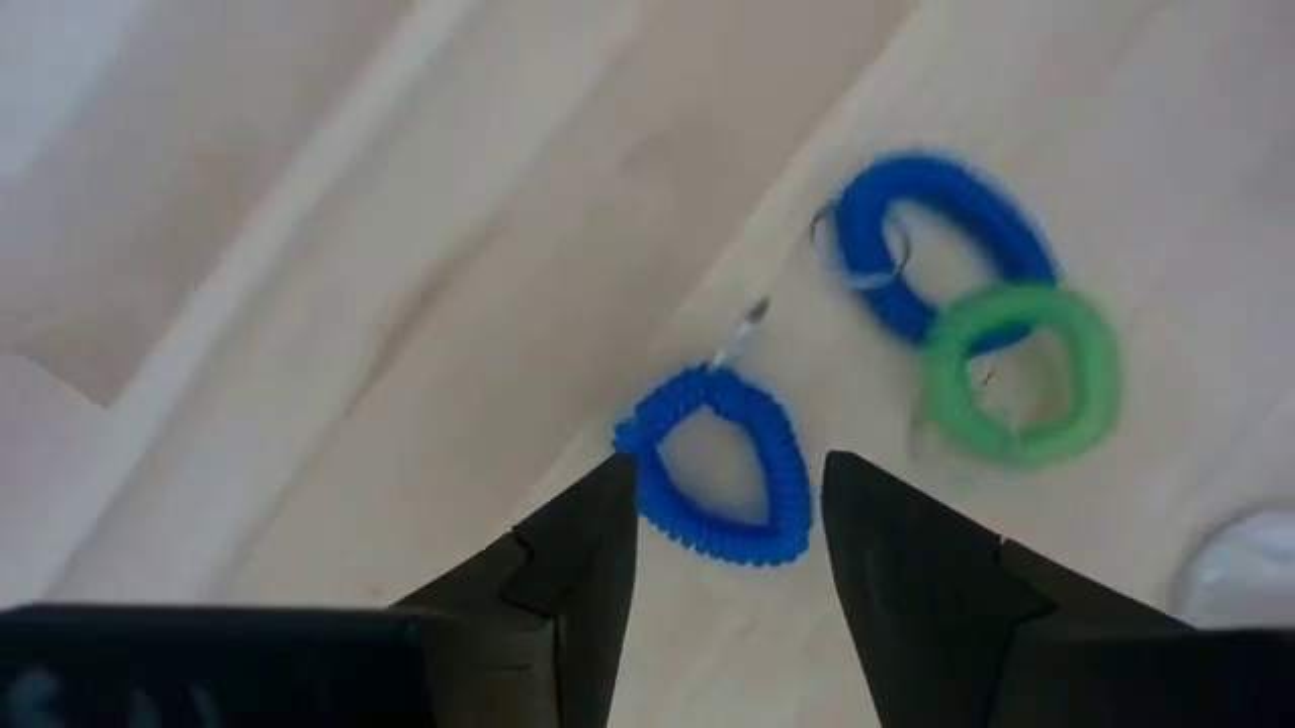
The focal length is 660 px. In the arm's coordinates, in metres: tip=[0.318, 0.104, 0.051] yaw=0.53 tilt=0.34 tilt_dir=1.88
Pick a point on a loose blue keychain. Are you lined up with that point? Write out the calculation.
Loose blue keychain: at (713, 464)
Spot straight below the gripper: (678, 442)
Gap right in the picture ≈ 0.009 m
Gap up in the picture ≈ -0.005 m
Picture right, in the arm's axes = (cos(yaw), sin(yaw)) = (cos(0.53), sin(0.53)) = (0.863, 0.506)
Picture up, in the arm's axes = (-sin(yaw), cos(yaw)) = (-0.506, 0.863)
Move = gap right × picture right + gap up × picture up = 0.009 × (0.863, 0.506) + (-0.005) × (-0.506, 0.863) = (0.010, 0.000) m
Target = tip + move = (0.318, 0.104) + (0.010, 0.000) = (0.328, 0.104) m
Distance to move = √(0.010² + 0.000²) = 0.010 m
Lined up (within 0.02 m)? 0.010 < 0.02, so yes
